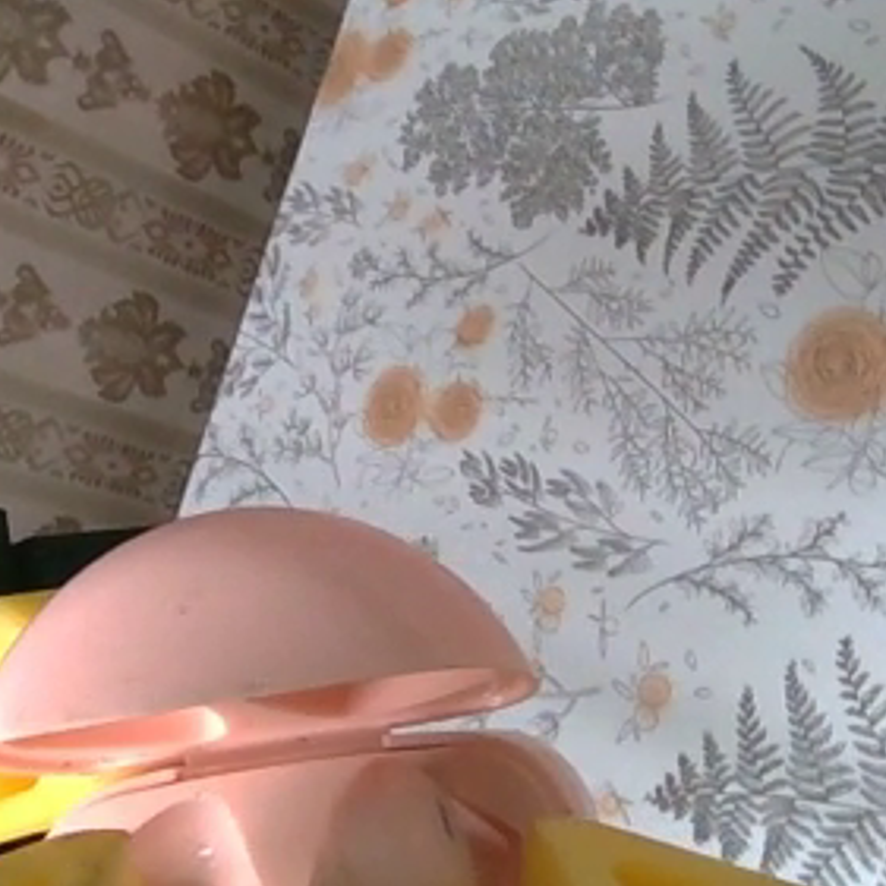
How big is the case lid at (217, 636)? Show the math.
True size ≈ 3.9 cm
Endpoints: (8, 657), (491, 610)
Apparent size = √((491 - 8)² + (657 - 610)²) = 485 px
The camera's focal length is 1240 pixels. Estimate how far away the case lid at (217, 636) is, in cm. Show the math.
Depth = focal length · true size / apparent size = 1240 · 3.9 / 485 = 10.0 cm
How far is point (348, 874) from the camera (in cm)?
9.2
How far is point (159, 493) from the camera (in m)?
0.773
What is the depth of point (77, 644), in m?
0.095
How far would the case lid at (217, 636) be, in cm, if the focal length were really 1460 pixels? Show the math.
Depth = focal length · true size / apparent size = 1460 · 3.9 / 485 = 11.7 cm
